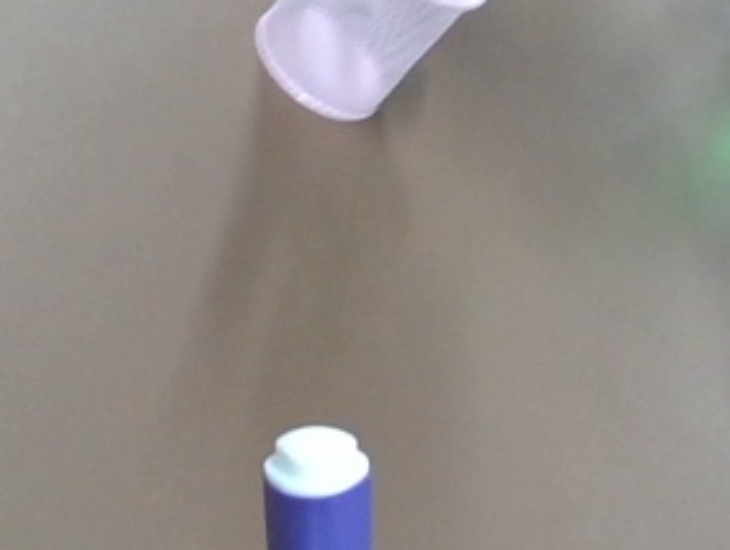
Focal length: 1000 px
The depth at the pink holder seen at (x=375, y=16) is 496 mm.
From the spot at pixel (x=256, y=409) to the spot at pixel (x=132, y=386) it is 53 mm.
The front-to-back separation from the spot at pixel (x=300, y=530) back to the spot at pixel (x=256, y=409) is 261 mm.
Of the spot at pixel (x=246, y=321) and the spot at pixel (x=677, y=401), the camera is closer to the spot at pixel (x=246, y=321).
The spot at pixel (x=132, y=386) lies at roughly 376 mm from the camera.
Of the spot at pixel (x=372, y=21) and the spot at pixel (x=63, y=489), the one nearer the lens is the spot at pixel (x=63, y=489).
The spot at pixel (x=246, y=321) and the pink holder seen at (x=375, y=16) sit about 173 mm from each other.
